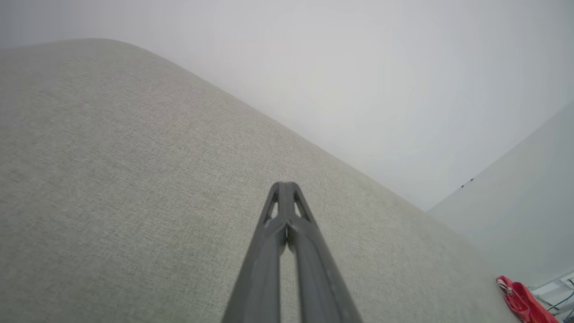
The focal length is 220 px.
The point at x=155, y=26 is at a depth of 52.5 cm.
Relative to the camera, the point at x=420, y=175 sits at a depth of 72.8 cm.
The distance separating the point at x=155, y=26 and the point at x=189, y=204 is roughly 52.3 cm.
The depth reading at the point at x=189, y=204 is 20.9 cm.
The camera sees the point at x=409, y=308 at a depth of 25.4 cm.
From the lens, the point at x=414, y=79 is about 57.4 cm away.
